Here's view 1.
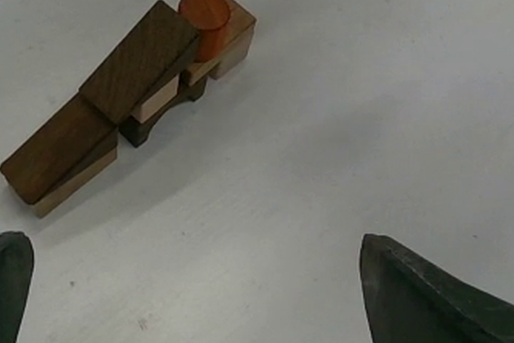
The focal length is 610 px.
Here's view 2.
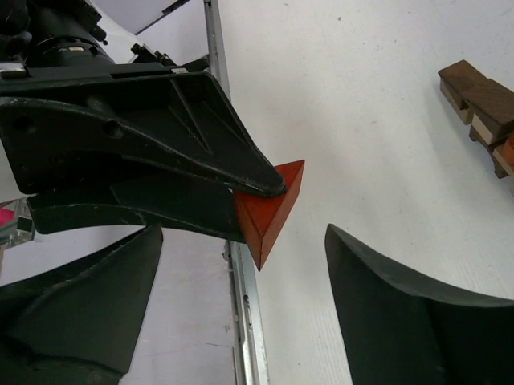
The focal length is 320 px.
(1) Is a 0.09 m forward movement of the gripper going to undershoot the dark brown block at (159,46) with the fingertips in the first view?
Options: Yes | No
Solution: Yes
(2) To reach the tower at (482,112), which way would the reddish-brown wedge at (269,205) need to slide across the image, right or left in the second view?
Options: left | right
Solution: right
